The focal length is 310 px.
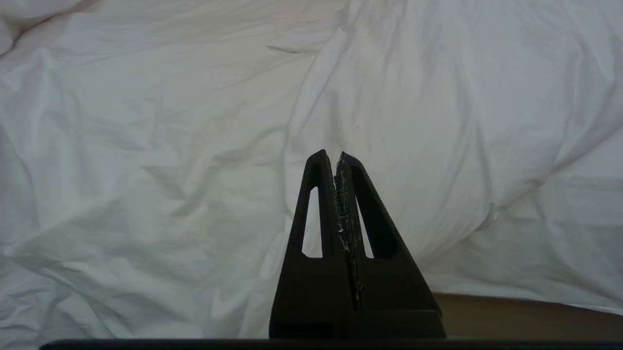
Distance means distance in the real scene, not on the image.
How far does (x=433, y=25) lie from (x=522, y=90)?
0.149 m

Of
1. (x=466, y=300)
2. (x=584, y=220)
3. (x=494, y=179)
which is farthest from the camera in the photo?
(x=466, y=300)

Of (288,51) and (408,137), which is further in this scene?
(288,51)

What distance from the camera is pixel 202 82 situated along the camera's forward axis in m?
0.452

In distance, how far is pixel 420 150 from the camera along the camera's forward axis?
0.345 meters

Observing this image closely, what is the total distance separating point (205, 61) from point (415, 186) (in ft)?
1.223

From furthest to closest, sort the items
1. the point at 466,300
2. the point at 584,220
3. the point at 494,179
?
1. the point at 466,300
2. the point at 584,220
3. the point at 494,179

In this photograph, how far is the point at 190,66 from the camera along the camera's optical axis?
47.4cm

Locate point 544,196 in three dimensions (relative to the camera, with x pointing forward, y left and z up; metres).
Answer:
(0.395, -0.296, -0.025)

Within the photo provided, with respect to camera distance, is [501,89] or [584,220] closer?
[501,89]

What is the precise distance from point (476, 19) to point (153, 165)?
1.541ft

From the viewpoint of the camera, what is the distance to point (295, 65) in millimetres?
484

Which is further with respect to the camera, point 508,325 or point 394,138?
point 508,325

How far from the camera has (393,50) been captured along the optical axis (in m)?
0.410

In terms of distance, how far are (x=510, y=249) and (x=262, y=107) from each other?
1.308 feet

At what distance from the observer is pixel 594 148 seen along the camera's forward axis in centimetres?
39.0

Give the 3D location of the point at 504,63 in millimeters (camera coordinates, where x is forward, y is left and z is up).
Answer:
(372, -230, 135)

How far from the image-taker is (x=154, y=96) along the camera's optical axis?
1.417ft

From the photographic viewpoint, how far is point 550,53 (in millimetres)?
372

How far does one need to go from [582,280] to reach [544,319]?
0.416 feet

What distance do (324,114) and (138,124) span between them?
24.8 centimetres

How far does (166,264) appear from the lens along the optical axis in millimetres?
410

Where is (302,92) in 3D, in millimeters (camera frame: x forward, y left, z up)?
(427, 13, 115)
